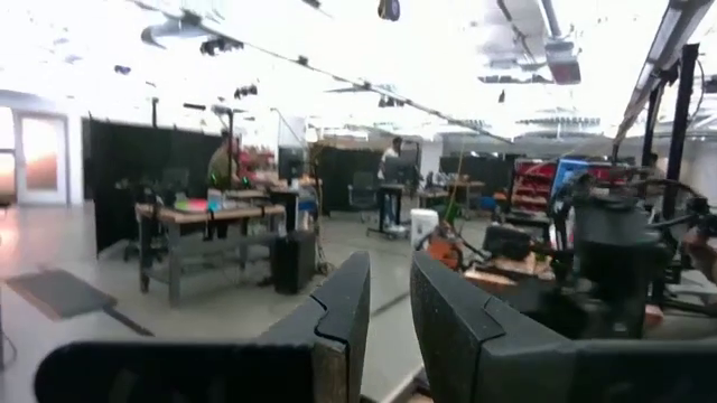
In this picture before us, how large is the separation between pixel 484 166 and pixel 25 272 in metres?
5.871

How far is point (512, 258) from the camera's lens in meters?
2.126

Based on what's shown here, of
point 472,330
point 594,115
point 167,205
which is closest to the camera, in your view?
point 472,330

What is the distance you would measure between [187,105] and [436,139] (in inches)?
148.46

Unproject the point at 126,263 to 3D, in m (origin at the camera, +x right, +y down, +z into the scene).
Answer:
(-2.837, 0.715, 4.345)

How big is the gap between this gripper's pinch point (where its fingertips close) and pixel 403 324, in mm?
3274

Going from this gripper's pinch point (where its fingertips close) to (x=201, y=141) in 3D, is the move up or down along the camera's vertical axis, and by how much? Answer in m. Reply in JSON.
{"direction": "up", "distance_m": 0.819}

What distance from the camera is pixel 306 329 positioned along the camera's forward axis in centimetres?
6.1

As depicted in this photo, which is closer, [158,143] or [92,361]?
[92,361]

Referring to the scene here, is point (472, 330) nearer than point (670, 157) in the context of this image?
Yes

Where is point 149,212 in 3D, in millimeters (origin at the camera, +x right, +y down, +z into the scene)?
(-2020, 73, 3446)

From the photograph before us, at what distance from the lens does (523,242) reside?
6.969 ft

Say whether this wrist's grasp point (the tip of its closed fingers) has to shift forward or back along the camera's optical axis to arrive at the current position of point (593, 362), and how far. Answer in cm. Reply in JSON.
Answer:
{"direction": "back", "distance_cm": 7.4}

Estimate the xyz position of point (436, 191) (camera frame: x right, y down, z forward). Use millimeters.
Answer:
(1229, -205, 5906)

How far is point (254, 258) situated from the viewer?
4177 mm

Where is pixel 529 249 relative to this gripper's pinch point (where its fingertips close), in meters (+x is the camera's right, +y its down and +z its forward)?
(0.997, 0.247, 2.048)

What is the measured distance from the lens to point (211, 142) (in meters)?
4.639

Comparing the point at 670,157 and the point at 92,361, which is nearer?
the point at 92,361

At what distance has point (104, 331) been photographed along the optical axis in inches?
106.58

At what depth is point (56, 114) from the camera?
198.46 inches

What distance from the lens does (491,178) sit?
5562mm

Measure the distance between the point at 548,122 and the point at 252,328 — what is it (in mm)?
4713

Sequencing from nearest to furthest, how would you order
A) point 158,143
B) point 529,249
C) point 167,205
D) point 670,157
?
point 670,157
point 529,249
point 167,205
point 158,143

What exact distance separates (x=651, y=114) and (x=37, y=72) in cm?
667.1

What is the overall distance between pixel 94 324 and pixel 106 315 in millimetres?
190

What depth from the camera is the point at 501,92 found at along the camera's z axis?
207.66 inches

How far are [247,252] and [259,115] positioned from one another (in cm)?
236.9
